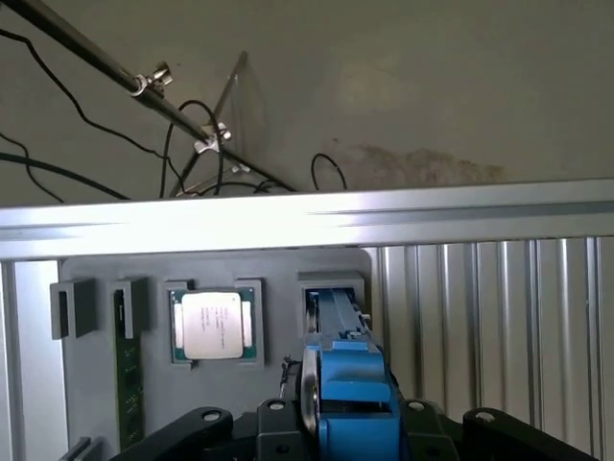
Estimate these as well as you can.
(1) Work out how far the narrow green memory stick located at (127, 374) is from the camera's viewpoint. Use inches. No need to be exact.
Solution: approximately 9 in
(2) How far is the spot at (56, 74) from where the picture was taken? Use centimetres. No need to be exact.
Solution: approximately 112 cm
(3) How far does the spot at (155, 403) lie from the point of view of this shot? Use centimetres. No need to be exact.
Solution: approximately 25 cm
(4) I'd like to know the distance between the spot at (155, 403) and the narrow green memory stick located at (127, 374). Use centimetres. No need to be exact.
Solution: approximately 3 cm
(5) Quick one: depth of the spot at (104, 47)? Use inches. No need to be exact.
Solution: approximately 44 in
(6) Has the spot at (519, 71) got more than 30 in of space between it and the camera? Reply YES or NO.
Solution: YES
